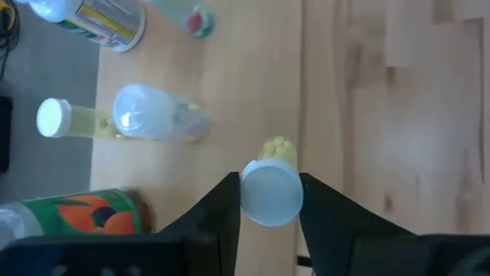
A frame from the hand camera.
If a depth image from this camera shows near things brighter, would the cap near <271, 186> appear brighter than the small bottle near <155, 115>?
yes
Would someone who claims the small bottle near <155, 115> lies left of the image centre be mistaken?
no
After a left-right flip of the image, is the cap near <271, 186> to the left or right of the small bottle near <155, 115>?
left
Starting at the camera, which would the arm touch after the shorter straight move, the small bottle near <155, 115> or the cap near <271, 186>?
the cap
